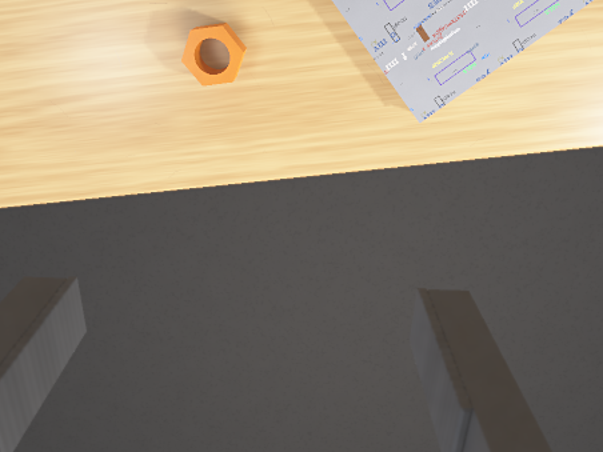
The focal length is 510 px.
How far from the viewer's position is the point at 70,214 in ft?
4.07

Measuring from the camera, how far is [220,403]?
60.22 inches

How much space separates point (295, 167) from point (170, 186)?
10.5cm

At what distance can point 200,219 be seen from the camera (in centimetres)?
124.2

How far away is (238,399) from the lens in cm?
152.1

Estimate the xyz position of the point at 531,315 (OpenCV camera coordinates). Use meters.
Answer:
(0.614, 0.237, 1.360)

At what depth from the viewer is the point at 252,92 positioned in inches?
14.97

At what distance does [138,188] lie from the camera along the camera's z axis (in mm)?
420

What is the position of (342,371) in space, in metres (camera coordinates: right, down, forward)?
(0.116, 0.413, 1.463)

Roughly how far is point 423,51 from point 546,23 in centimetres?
8.3

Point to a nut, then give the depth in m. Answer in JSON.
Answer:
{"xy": [198, 62], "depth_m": 0.356}

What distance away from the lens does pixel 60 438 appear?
63.40 inches

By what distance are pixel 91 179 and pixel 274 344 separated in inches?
42.30

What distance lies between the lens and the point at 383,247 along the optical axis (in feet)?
4.17
